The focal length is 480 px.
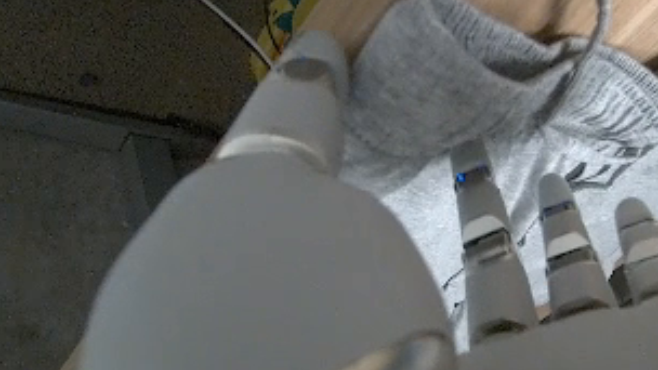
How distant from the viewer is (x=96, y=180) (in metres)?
1.381

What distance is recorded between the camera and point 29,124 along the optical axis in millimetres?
1310

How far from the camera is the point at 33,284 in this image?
118.4 centimetres

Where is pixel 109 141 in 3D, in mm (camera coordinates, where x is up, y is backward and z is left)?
(100, -1413, 543)

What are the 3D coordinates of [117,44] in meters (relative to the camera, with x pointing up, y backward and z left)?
(0.298, -1.269, 0.467)

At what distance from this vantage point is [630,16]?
17.5cm

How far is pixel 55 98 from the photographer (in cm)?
133.4

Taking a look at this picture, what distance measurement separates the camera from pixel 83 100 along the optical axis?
1.358 meters

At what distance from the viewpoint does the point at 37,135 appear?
1.340 m

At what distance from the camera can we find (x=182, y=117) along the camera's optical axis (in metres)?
1.489

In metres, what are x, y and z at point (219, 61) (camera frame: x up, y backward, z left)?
(0.297, -1.375, 0.269)

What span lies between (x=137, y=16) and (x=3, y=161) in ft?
1.368

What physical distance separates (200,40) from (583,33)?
123.9cm

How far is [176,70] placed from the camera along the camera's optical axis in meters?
1.364
